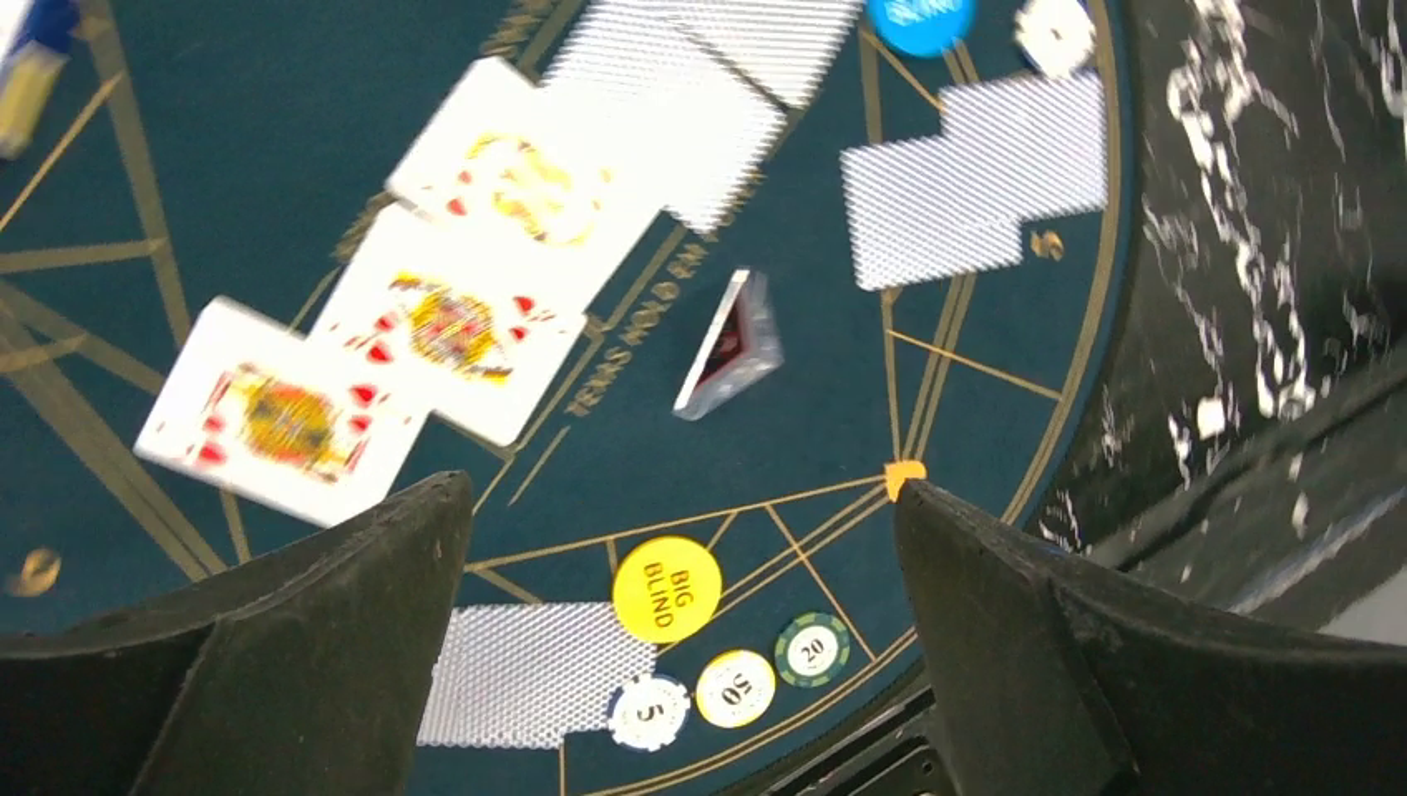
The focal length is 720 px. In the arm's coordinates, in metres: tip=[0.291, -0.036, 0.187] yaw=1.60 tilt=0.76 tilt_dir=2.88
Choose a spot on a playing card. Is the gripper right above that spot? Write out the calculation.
Playing card: at (281, 422)
Where the gripper would land: (582, 387)
Error right in the picture: about -0.117 m
Error up in the picture: about -0.011 m
Picture right, in the arm's axes = (cos(yaw), sin(yaw)) = (cos(1.60), sin(1.60)) = (-0.029, 1.000)
Picture up, in the arm's axes = (-sin(yaw), cos(yaw)) = (-1.000, -0.029)
Move = error right * picture right + error up * picture up = -0.117 * (-0.029, 1.000) + (-0.011) * (-1.000, -0.029) = (0.014, -0.117) m
Goal = tip + move = (0.291, -0.036) + (0.014, -0.117) = (0.305, -0.153) m
Distance to move = sqrt(0.014^2 + (-0.117)^2) = 0.118 m
Lined up (within 0.02 m)? 0.118 >= 0.02, so no
